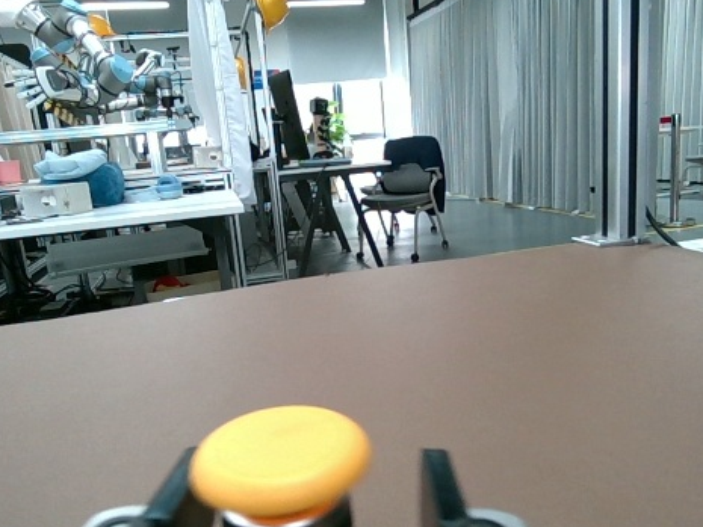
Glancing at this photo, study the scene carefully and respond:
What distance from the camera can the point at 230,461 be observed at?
4.47 inches

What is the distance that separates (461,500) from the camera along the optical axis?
0.426 feet

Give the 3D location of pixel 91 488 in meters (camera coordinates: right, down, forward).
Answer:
(-0.114, 0.099, 0.253)

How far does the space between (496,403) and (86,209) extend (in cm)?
179.8

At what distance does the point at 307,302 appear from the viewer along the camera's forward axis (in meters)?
0.51

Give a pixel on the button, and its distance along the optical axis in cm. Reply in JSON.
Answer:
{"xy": [281, 459], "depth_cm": 11.4}

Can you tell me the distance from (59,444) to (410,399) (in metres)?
0.18

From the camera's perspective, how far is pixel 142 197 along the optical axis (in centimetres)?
203.5

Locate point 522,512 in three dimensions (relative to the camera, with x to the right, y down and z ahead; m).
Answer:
(0.064, 0.093, 0.216)

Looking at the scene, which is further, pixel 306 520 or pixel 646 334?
pixel 646 334

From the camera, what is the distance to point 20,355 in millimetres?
427

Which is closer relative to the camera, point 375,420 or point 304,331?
point 375,420

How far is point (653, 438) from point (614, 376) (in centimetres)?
6.5

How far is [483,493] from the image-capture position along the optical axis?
230 mm

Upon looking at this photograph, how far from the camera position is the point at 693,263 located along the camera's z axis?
53.4cm

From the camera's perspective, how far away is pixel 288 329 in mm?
438

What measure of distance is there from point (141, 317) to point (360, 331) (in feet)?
0.66

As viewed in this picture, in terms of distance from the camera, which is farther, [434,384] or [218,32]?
[218,32]
